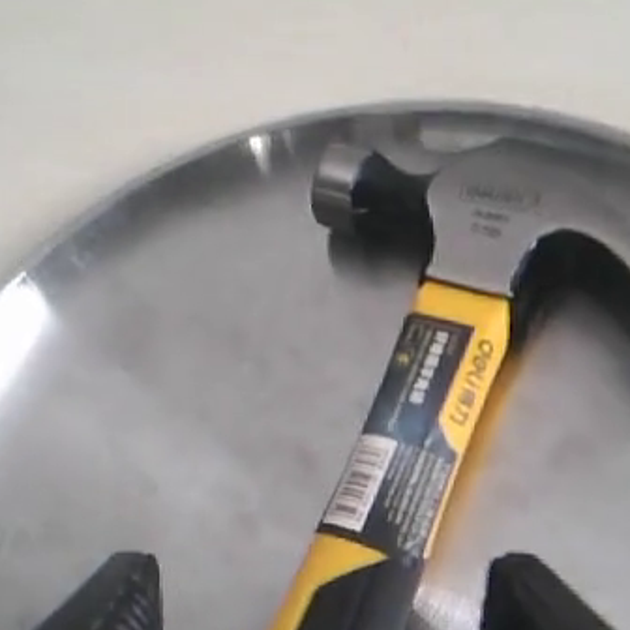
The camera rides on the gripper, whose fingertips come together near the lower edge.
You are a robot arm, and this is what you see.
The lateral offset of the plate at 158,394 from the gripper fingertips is four centimetres left.
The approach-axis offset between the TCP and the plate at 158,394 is fourteen centimetres.
